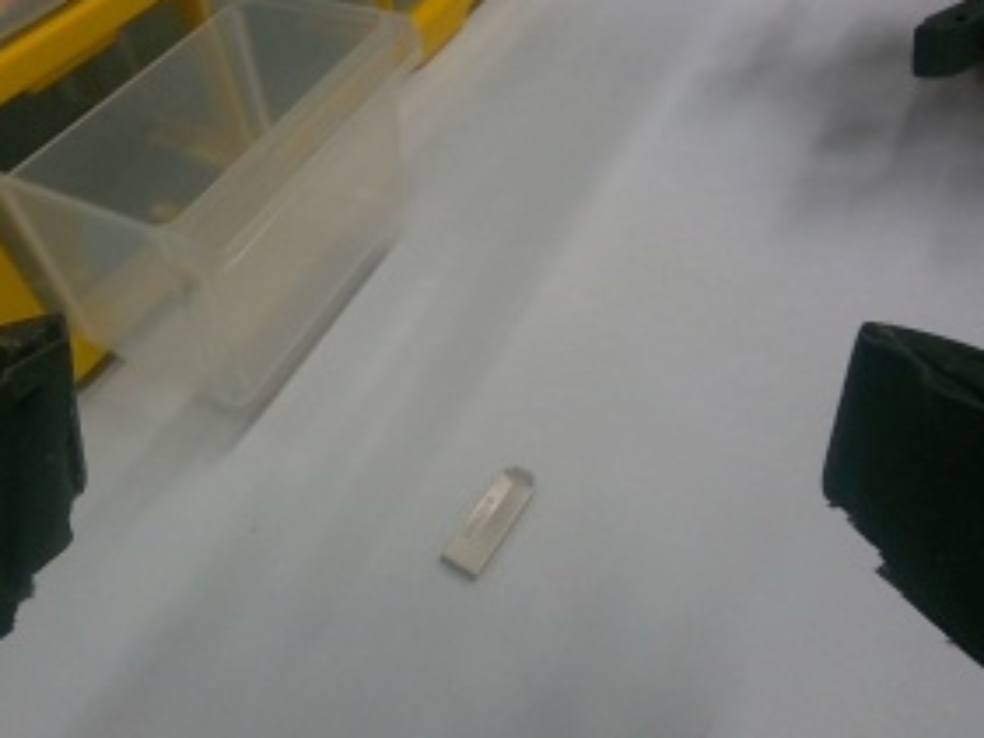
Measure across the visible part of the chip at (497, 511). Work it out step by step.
Real size ≈ 3.9 cm
Edges: (456, 569), (528, 470)
Apparent size = √((528 − 456)² + (569 − 470)²) = 122 px
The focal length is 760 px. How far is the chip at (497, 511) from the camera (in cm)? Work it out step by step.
Depth = focal length × real size / apparent size = 760 × 3.9 / 122 = 24.3 cm
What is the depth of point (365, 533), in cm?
23.7
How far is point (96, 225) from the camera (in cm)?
20.0
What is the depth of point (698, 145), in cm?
34.2
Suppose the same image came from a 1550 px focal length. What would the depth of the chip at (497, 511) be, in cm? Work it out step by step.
Depth = focal length × real size / apparent size = 1550 × 3.9 / 122 = 49.5 cm
